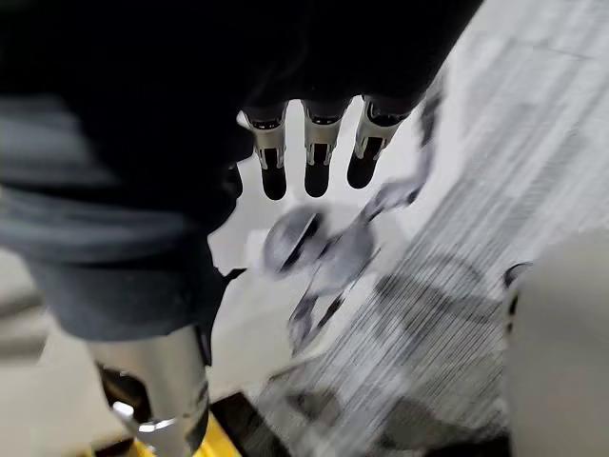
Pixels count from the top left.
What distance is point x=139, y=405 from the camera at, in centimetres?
6.4 cm
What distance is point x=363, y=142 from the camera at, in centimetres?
12.3 cm
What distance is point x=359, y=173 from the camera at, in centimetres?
15.0 cm
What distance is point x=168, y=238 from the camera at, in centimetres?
5.4 cm
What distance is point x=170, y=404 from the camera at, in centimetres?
6.7 cm
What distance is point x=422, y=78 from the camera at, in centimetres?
6.6 cm
